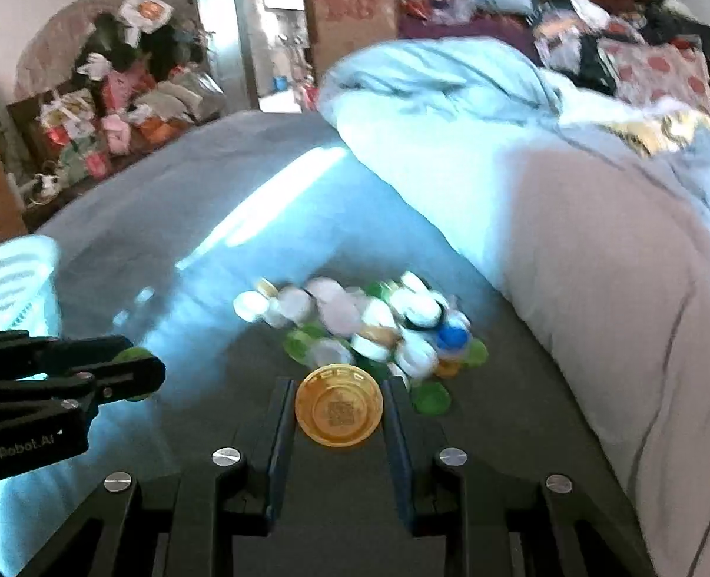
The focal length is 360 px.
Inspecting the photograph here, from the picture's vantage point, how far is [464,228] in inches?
17.05

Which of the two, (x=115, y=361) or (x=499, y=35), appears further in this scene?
(x=499, y=35)

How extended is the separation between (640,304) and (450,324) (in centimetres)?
18.1

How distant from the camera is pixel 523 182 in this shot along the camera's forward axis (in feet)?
1.302

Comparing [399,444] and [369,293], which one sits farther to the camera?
[369,293]

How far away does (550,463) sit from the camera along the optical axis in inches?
8.98

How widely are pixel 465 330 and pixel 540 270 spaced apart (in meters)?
0.095

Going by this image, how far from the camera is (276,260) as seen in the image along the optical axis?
45.8cm

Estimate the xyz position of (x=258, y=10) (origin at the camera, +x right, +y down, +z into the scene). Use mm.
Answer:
(-1168, -3593, 3507)

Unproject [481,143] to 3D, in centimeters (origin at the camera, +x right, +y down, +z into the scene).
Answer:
(20.8, -23.4, 53.0)

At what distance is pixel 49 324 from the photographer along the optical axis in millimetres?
272

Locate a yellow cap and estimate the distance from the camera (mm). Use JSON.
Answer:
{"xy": [339, 413], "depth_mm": 107}

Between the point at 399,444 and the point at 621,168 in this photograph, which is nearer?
the point at 399,444

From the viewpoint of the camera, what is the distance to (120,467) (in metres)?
0.226

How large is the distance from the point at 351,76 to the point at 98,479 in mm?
968

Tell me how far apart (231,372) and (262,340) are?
0.048 metres

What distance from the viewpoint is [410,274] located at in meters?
0.391

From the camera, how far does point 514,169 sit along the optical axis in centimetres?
42.8
